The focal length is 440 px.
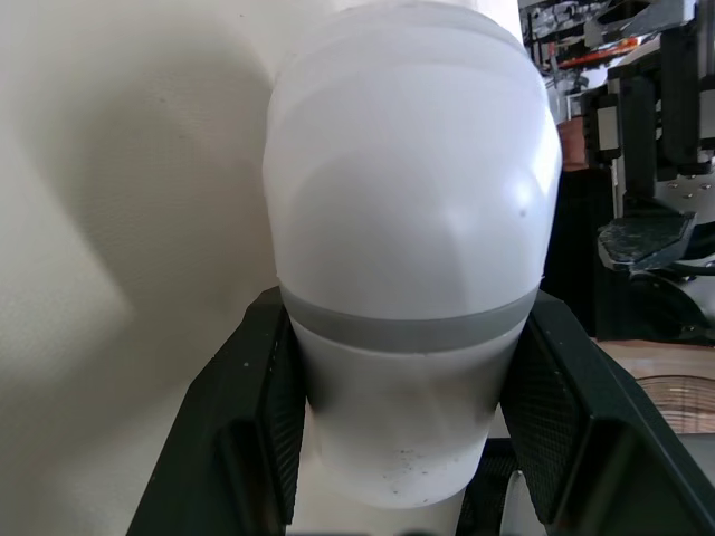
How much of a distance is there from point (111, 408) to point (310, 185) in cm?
5.7

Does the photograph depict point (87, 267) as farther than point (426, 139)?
Yes

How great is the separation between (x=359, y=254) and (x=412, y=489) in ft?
0.186

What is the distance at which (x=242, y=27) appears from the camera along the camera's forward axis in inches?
4.01

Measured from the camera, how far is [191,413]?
6.1cm

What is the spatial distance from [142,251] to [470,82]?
0.215 ft

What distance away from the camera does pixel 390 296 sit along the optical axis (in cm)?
5.9

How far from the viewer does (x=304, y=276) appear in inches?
2.46

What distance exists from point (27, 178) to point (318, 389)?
59 millimetres

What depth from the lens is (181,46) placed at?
0.090m

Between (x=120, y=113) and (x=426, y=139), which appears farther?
(x=120, y=113)

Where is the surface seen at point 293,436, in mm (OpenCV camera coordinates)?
(-11, 28, 74)

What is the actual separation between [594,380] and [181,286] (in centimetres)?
7.5

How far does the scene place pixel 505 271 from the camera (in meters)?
0.061

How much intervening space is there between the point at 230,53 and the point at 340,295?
7.0cm

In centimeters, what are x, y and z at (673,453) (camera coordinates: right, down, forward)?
(4.1, 2.4, 5.6)

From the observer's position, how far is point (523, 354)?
0.073m

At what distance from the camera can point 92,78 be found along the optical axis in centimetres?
7.7

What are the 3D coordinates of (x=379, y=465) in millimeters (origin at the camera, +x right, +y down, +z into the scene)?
(4, 38, 84)

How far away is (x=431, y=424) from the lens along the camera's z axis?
2.97 inches

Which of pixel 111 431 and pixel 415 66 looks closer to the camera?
pixel 415 66
